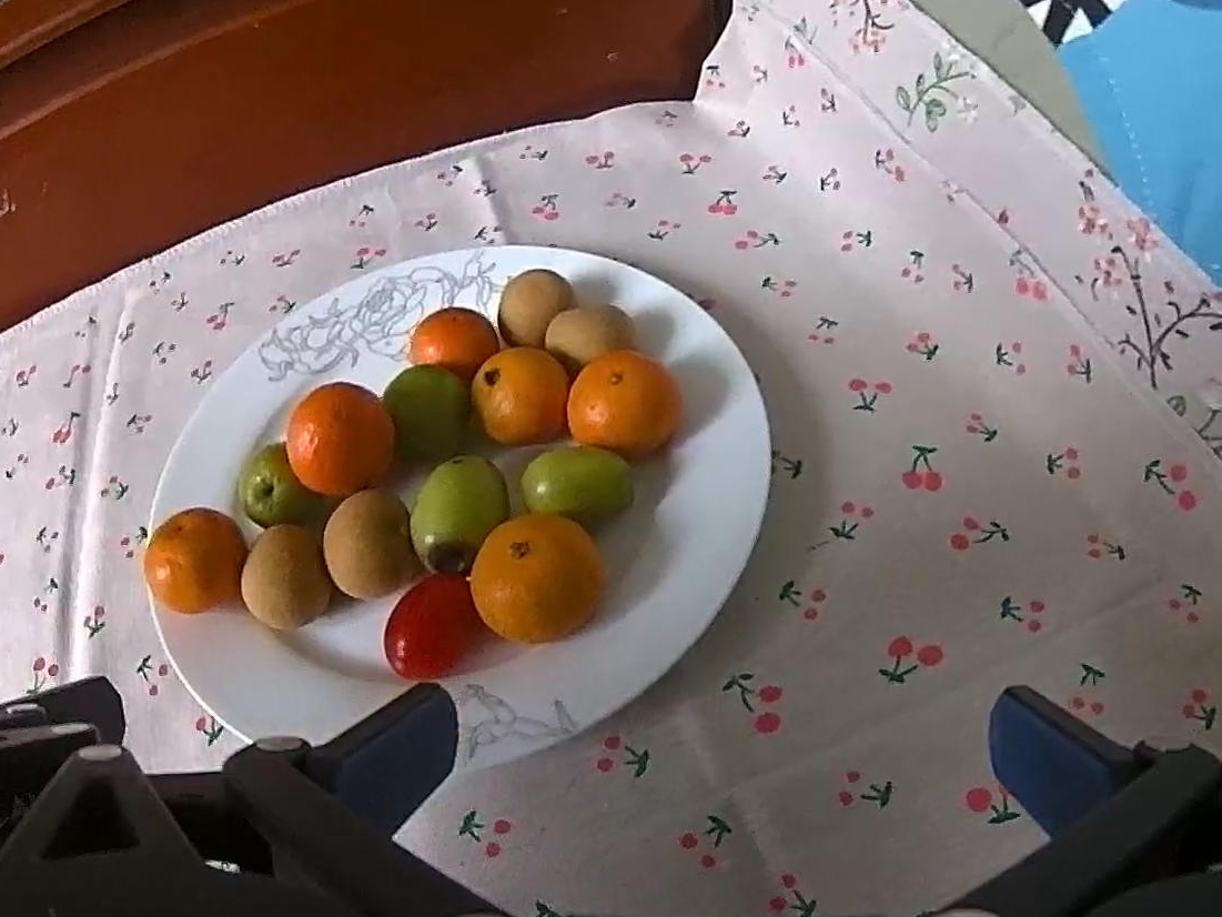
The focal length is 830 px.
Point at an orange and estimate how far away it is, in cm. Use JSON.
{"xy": [538, 566], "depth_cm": 19.8}
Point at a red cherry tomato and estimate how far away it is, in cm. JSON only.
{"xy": [433, 626], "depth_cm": 20.1}
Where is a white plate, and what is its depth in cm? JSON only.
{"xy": [679, 551], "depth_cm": 22.4}
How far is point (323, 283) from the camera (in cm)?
31.3
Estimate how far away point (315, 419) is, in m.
0.205
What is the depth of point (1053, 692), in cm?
20.2
